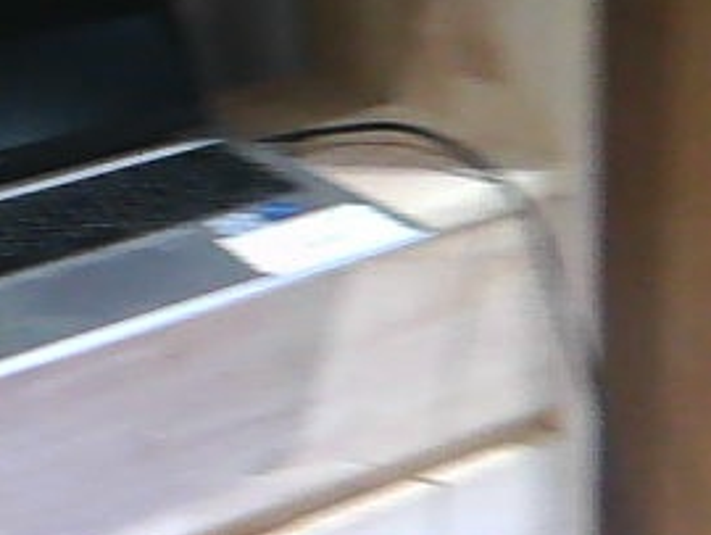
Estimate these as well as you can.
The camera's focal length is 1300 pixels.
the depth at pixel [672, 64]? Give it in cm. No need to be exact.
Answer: About 86 centimetres
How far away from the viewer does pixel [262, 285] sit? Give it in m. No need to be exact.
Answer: About 0.61 metres
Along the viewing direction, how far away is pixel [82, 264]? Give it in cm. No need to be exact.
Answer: About 64 centimetres
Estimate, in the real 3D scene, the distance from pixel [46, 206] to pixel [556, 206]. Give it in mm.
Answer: About 287 millimetres
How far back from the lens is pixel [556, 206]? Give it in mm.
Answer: About 762 millimetres
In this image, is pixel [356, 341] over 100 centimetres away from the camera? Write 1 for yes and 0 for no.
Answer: 0
